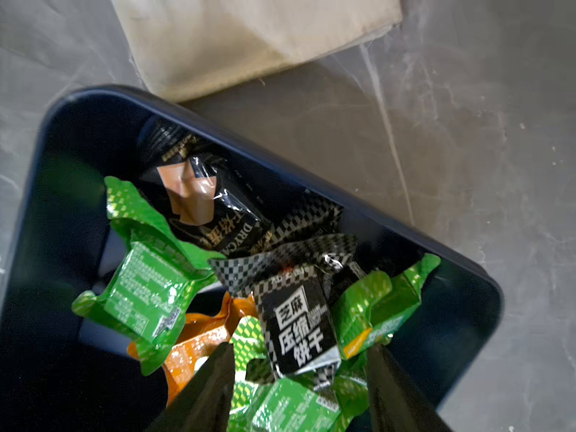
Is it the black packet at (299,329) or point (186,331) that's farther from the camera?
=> point (186,331)
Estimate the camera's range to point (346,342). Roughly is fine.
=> ~5 inches
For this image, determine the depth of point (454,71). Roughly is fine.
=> ~5 inches
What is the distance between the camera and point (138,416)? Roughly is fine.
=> ~7 inches
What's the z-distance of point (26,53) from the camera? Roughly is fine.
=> ~5 inches
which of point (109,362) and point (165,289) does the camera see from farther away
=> point (109,362)
